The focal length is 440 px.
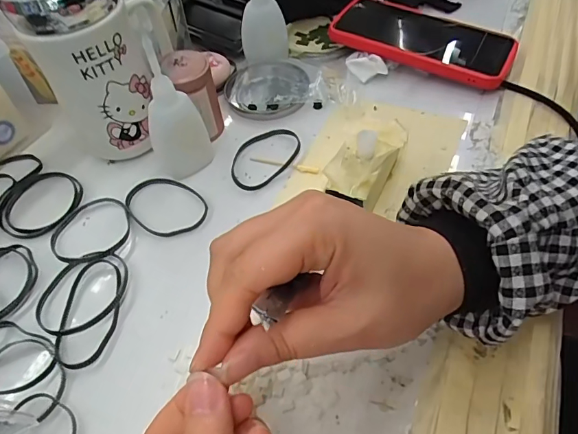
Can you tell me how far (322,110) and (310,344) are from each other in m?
0.261

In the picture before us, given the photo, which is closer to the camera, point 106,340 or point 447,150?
point 106,340

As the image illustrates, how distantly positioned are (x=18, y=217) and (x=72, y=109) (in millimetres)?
94

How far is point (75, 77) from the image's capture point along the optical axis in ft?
1.014

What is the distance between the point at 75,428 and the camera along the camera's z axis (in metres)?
0.239

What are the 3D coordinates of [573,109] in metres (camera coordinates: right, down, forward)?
(0.245, -0.093, 0.377)

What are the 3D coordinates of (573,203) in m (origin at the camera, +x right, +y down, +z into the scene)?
(0.150, -0.007, 0.231)

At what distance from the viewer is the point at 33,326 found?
0.905 ft

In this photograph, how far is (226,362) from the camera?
175 millimetres

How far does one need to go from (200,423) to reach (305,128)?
0.868ft

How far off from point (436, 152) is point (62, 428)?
1.039 ft

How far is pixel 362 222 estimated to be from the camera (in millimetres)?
182

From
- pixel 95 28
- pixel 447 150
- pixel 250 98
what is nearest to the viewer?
pixel 95 28

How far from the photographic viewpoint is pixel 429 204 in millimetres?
240

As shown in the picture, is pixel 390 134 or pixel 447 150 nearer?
pixel 390 134

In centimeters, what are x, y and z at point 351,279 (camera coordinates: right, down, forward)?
(2.6, 2.6, 18.1)

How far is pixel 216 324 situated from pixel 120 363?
123 millimetres

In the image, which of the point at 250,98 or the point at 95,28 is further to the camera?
the point at 250,98

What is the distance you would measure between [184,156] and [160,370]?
0.539 ft

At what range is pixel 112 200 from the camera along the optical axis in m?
0.344

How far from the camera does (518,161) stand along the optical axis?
9.57 inches

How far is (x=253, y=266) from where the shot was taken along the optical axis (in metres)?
0.172

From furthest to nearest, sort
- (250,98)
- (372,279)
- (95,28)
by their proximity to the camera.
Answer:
(250,98) > (95,28) > (372,279)
